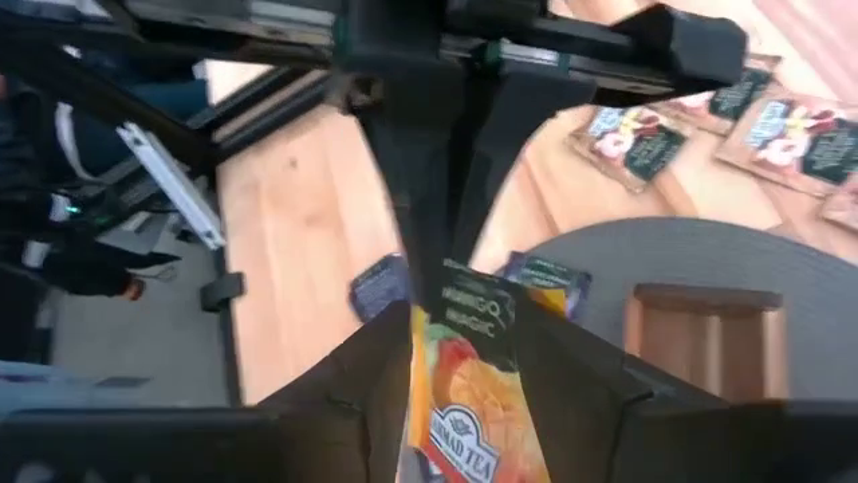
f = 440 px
the upright mango-printed sachet near (463, 376) forward distance from tips along the tool axis - 0.5 in.
up-down alignment to the upright mango-printed sachet near (463, 376), tool frame - 1.1 in down.
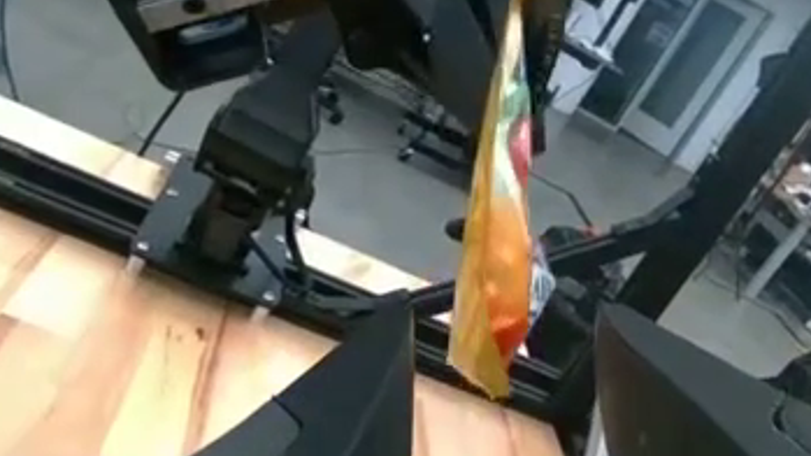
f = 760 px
the yellow sachet near (500, 187) forward distance from tips along the tool axis - 0.3 in.
up-down alignment to the yellow sachet near (500, 187), tool frame - 0.8 in up.
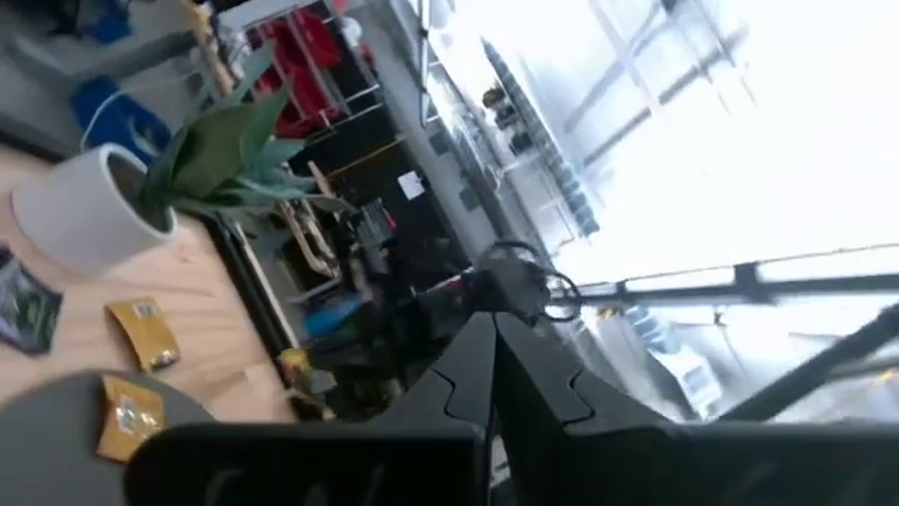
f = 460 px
the white plant pot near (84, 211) forward distance from tips along the tool axis - 10.0 in.
